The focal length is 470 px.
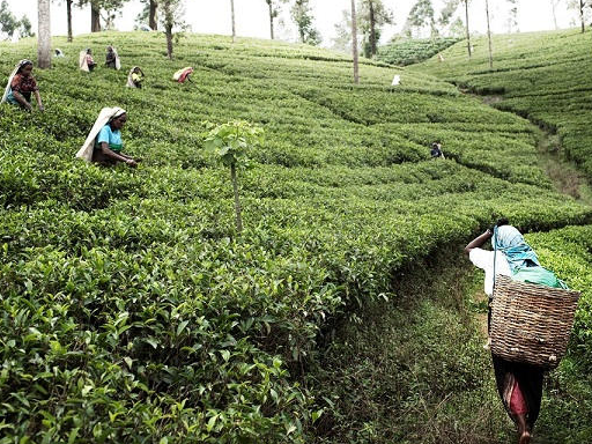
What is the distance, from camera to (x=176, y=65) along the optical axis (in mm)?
24864

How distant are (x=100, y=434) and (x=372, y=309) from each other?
486 centimetres

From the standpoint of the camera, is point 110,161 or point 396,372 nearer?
point 396,372

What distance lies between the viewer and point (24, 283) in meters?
4.32

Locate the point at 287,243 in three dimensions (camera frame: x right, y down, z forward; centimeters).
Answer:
(-12, 31, 684)

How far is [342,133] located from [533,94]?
18.3 m

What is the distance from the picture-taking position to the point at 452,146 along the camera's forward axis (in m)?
19.7

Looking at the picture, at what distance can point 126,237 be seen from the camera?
6177 millimetres

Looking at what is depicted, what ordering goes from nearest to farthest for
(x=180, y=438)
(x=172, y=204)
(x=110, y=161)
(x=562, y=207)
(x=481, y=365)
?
1. (x=180, y=438)
2. (x=481, y=365)
3. (x=172, y=204)
4. (x=110, y=161)
5. (x=562, y=207)

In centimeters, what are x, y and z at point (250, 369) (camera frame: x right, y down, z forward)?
(-35, 115, 375)

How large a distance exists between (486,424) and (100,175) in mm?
7041

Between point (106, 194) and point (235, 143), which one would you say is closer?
point (235, 143)

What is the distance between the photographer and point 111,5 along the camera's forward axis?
108 ft

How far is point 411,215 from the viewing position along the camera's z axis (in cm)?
1047

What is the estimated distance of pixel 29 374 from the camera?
10.2 ft

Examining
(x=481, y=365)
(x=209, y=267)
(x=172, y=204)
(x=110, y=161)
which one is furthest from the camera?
(x=110, y=161)

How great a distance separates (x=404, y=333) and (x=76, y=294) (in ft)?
15.0

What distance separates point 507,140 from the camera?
21533 millimetres

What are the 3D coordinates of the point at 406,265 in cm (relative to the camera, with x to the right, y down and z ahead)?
(201, 78, 850)

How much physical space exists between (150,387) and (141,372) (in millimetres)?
329

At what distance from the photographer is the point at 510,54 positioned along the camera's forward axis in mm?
44860

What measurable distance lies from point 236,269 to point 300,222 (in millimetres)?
3228
